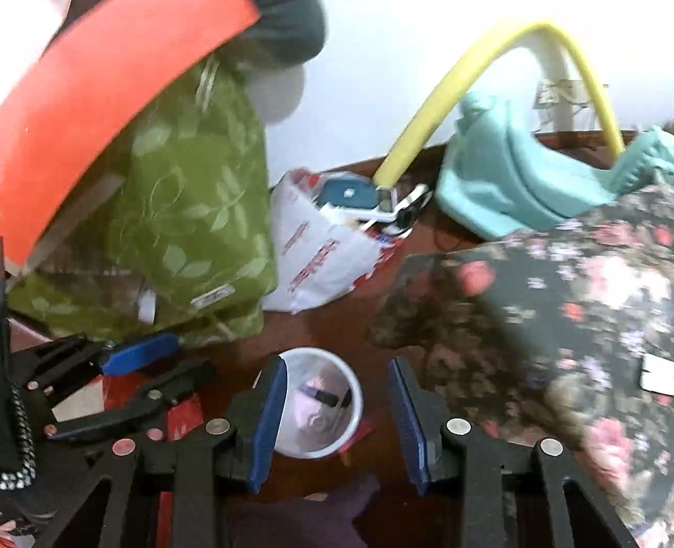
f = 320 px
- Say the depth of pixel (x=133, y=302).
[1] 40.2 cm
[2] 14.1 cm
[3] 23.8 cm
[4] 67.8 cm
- [1]
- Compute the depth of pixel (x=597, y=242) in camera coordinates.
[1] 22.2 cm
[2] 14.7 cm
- [1]
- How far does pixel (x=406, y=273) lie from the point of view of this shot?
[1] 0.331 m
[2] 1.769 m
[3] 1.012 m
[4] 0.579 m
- [1]
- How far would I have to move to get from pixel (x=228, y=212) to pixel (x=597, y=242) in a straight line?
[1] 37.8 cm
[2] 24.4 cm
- [1]
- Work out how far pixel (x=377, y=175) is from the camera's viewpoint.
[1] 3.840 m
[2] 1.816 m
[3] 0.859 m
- [3]
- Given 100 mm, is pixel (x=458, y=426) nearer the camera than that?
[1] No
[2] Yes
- [2]
